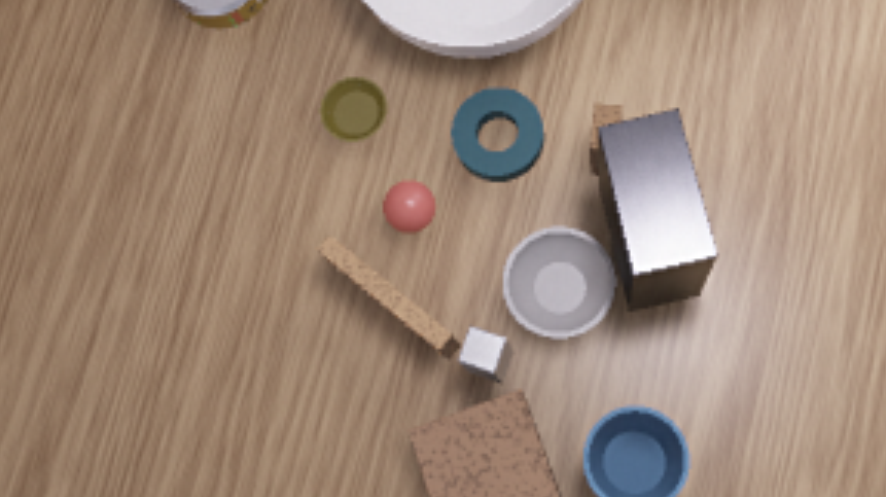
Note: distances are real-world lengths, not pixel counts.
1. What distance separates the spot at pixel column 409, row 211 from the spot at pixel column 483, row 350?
5.1 inches
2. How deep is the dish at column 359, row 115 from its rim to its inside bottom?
0.4 inches
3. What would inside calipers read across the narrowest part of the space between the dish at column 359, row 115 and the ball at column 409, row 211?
1.8 inches
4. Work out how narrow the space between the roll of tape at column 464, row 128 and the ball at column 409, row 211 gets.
1.3 inches
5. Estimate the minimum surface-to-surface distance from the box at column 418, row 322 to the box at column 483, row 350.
0.5 inches
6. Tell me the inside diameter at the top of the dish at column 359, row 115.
1.9 inches
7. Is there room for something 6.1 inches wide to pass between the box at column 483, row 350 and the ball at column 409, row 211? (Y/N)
N
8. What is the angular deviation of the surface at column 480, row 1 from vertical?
90°
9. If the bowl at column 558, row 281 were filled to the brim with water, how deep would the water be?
0.9 inches
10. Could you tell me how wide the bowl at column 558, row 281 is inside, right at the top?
2.9 inches
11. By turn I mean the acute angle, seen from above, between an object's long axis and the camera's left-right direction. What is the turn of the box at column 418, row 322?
40°
